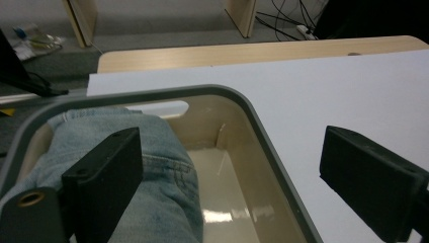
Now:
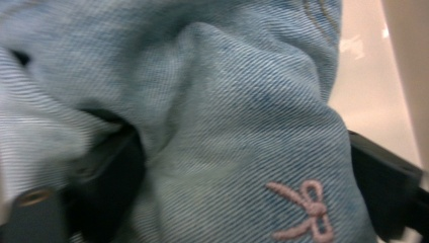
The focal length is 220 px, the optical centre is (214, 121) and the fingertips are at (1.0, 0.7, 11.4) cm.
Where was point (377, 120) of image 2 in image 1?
out of view
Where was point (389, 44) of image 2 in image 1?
[251, 223]
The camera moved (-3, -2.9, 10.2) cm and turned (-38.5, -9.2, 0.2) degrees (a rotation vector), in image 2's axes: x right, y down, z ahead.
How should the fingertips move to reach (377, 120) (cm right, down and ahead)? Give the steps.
Same point in image 1: out of view, so can't triangulate
Depth by eye ≈ 13.9 cm
Right of the camera = (x − centre x) × depth / focal length = (377 − 214) × 13.9 / 220 = 10.3 cm
Down from the camera = (y − centre y) × depth / focal length = (120 − 121) × 13.9 / 220 = -0.1 cm
Offset = (right, down, depth) − fingertips = (10.3, -0.1, 13.9) − (1.0, 0.7, 11.4) = (9.3, -0.8, 2.5) cm
Is that point where the fingertips would close? no
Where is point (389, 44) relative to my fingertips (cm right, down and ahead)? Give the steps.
Same point in image 1: (251, 223)
Lens distortion: small
With the camera's turn undone = (251, 223) rotated by (38.5, 9.2, -0.2) degrees = (286, 68)
Shift in x = 286 − 389 = -103 px
Pixels from centre = 286 − 214 = 72 px
Depth = (focal length × move right − pixels from centre × move ahead) / shift = (220 × (-3) − 72 × 10.2) / (-103) = (-660 − 734.4) / (-103) = -1394.4 / (-103) = 13.5 cm
Right of the camera = (x − centre x) × depth / focal length = (389 − 214) × 13.5 / 220 = 10.7 cm
Down from the camera = (y − centre y) × depth / focal length = (44 − 121) × 13.5 / 220 = -4.7 cm
Offset = (right, down, depth) − fingertips = (10.7, -4.7, 13.5) − (1.0, 0.7, 11.4) = (9.7, -5.4, 2.1) cm
Is that point where the fingertips would close? no
